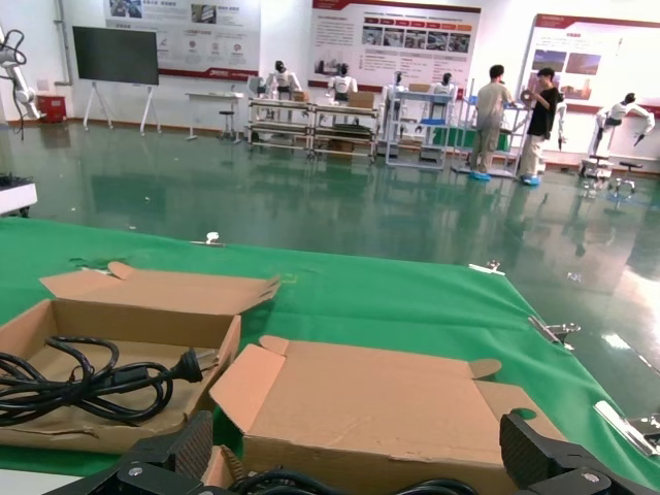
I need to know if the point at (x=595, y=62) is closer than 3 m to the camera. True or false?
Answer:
false
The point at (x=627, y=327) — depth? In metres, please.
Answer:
approximately 2.46 m
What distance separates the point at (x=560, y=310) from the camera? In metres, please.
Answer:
approximately 2.59 m
